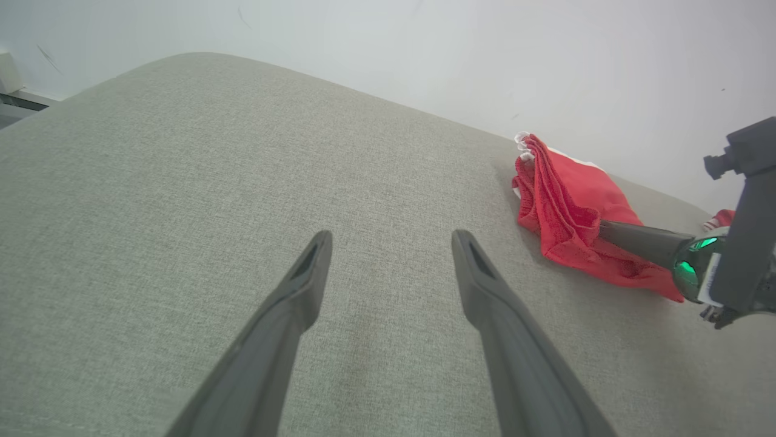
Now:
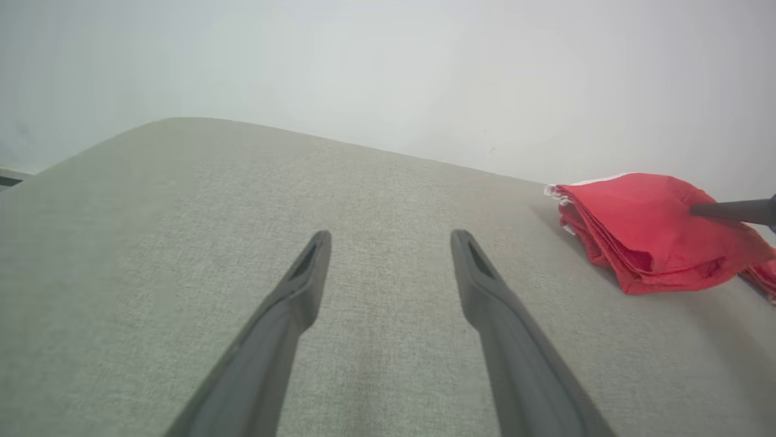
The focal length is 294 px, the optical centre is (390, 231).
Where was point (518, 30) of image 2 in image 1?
out of view
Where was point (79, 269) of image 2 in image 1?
[117, 191]
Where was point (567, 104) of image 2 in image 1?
[602, 76]
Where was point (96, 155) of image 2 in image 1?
[124, 83]
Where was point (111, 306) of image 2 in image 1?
[148, 227]
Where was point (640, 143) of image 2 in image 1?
[669, 126]
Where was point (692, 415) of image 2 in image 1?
[665, 383]
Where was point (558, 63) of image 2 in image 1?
[599, 29]
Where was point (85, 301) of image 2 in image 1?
[124, 221]
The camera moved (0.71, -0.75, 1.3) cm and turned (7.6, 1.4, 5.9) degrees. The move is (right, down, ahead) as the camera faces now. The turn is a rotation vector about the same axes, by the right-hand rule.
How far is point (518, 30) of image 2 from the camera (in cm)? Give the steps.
In image 1: out of view, so can't triangulate
Depth: about 53.5 cm
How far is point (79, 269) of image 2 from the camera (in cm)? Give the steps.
In image 1: (117, 191)
Lens distortion: too large to triangulate
Depth: about 19.2 cm
